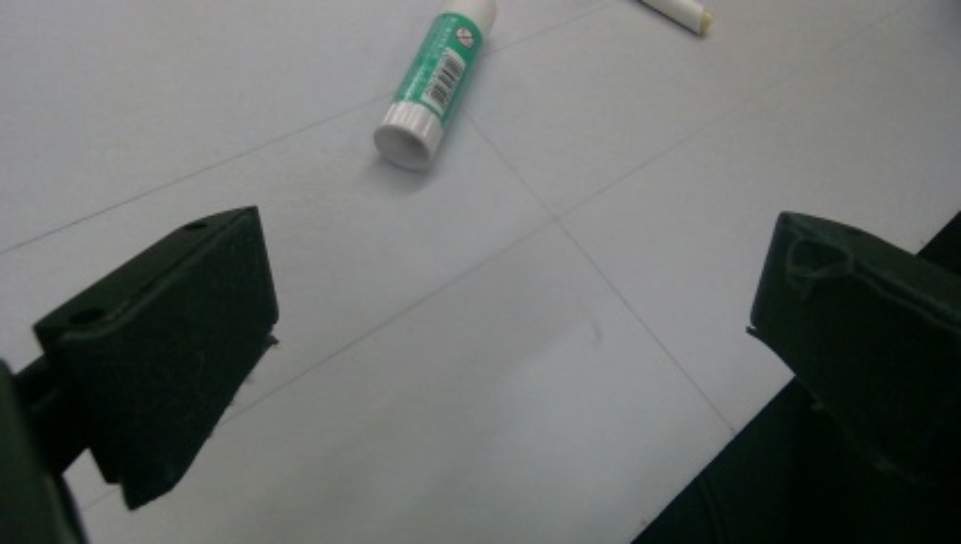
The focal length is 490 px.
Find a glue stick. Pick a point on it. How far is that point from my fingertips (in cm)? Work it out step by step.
Where the fingertips would meet: at (502, 250), depth ≈ 10.8 cm
Glue stick: at (409, 134), depth ≈ 19.0 cm
Ahead = object depth − fingertip depth = 19.0 − 10.8 = 8.2 cm
Right of the fingertips ≈ -3.2 cm
Down from the fingertips ≈ -4.8 cm
Total distance = √(ahead² + right² + down²) = √(8.2² + (-3.2)² + (-4.8)²) = 10.0 cm
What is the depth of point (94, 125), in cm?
19.4
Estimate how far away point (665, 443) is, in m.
0.176
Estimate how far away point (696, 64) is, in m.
0.266
